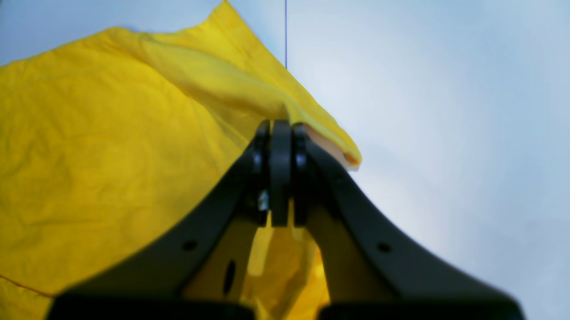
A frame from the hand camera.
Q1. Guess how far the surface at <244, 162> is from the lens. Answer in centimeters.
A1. 9.1

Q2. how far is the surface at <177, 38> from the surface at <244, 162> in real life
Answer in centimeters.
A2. 18.6

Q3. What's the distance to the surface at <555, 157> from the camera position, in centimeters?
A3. 18.6

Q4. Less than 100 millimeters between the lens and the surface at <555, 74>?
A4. no

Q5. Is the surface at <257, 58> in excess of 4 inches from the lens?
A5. yes

